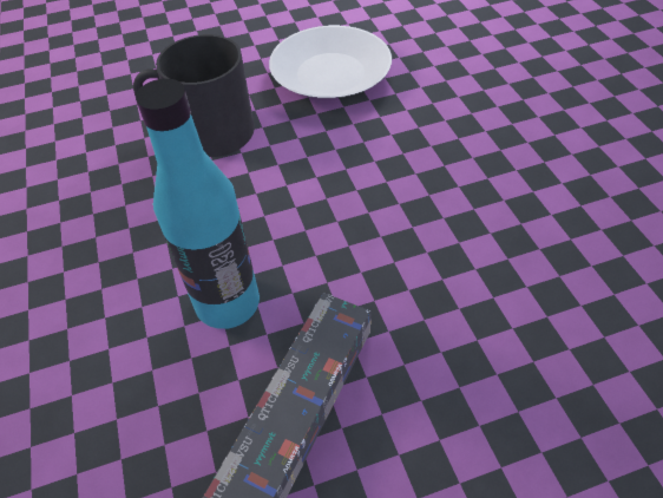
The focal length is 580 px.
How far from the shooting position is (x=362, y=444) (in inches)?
17.60

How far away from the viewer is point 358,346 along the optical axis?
47.9 centimetres

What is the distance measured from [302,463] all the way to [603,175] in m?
0.43

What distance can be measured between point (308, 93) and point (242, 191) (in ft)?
0.51

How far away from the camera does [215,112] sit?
60.6 centimetres

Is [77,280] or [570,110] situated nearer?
[77,280]

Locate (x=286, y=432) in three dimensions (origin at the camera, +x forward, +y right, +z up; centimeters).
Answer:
(41.9, -3.3, -13.3)

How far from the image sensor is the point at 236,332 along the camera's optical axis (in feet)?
1.68

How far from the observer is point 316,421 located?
0.43m

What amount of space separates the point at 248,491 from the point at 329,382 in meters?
0.10

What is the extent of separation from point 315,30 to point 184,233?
458 millimetres

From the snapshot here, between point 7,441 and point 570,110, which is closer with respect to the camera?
point 7,441

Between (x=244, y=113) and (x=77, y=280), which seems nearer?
(x=77, y=280)

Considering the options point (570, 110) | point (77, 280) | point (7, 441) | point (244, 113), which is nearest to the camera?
point (7, 441)

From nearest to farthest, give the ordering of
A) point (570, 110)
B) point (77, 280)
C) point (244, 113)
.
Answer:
point (77, 280) < point (244, 113) < point (570, 110)

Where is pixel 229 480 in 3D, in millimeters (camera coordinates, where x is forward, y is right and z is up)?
(399, -70, -160)

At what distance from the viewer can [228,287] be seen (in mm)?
469

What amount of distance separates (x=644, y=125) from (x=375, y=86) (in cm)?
31.0

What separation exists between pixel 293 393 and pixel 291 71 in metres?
0.45

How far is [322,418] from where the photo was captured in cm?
44.6

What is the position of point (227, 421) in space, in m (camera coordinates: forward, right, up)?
(0.461, -0.083, -0.138)

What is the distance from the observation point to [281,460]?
0.41 m

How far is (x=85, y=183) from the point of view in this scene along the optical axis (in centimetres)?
63.4
